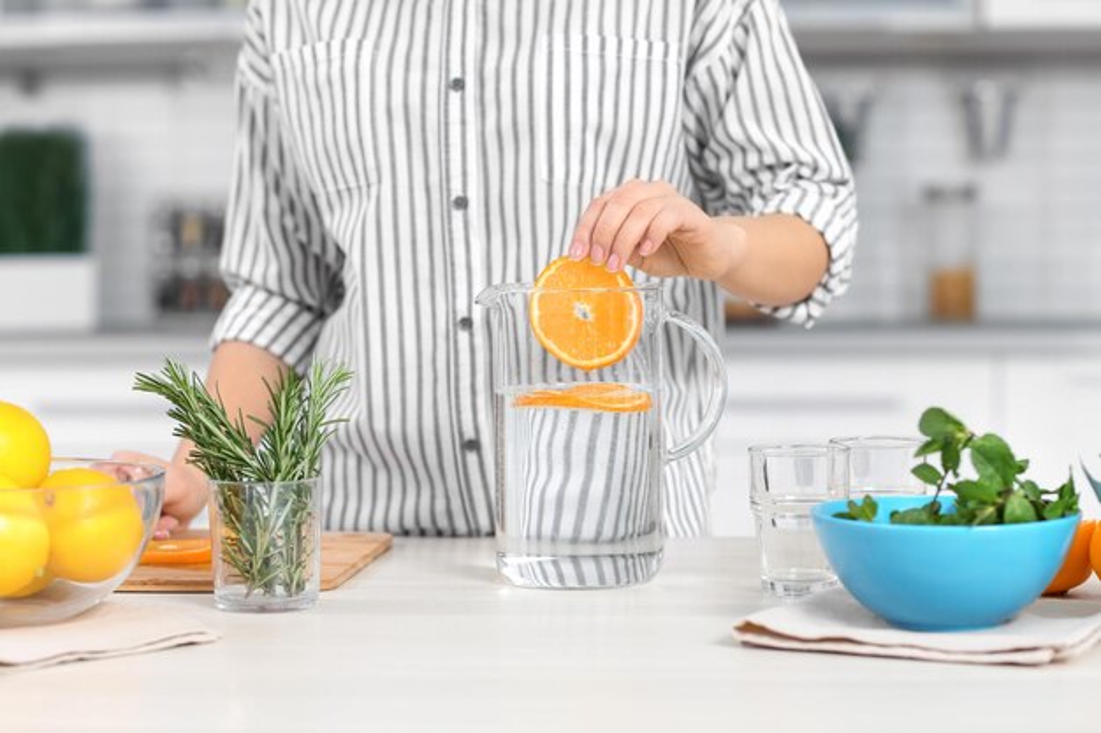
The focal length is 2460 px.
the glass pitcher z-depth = 1.62 m
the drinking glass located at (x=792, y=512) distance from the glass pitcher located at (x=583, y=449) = 0.15 m
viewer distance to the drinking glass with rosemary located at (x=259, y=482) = 1.59 m
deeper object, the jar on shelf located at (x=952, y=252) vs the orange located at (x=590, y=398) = the jar on shelf
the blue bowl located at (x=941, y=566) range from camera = 1.45 m
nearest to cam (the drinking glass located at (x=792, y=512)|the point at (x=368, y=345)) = the drinking glass located at (x=792, y=512)
